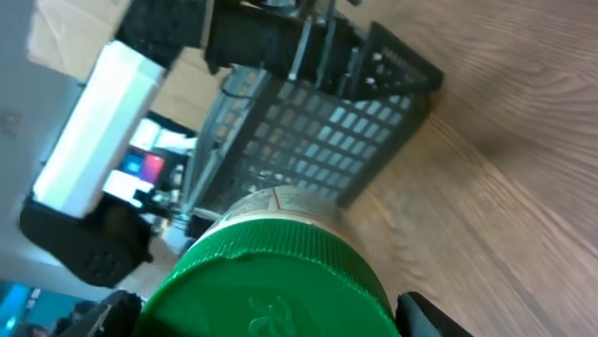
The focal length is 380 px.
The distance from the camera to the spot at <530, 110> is 0.462 m.
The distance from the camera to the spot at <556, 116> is 0.431 m.
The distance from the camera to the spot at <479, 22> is 0.600 m.
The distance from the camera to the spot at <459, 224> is 0.483 m.
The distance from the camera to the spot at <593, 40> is 0.429 m.
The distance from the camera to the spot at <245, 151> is 0.586 m.
